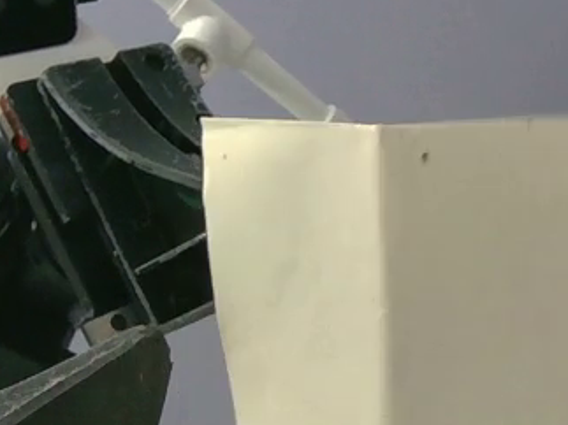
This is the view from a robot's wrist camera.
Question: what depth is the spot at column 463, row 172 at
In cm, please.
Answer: About 19.6 cm

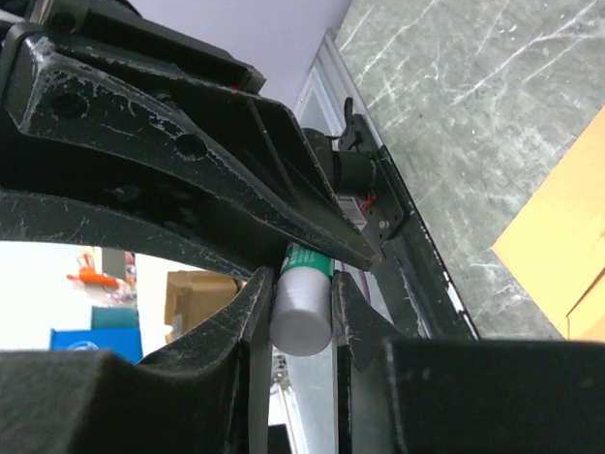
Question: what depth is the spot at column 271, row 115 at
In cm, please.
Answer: About 17.4 cm

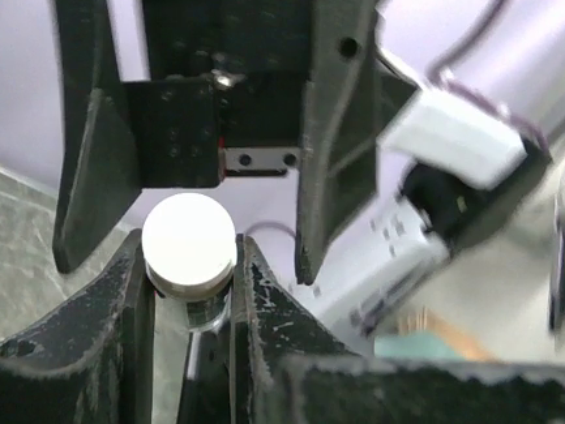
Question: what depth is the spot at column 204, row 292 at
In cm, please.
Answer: About 10.0 cm

